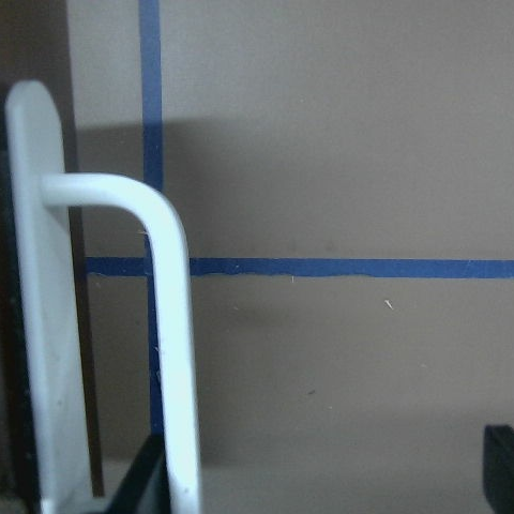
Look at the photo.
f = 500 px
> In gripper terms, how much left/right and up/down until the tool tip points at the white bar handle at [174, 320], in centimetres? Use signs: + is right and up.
-4.7, 4.1
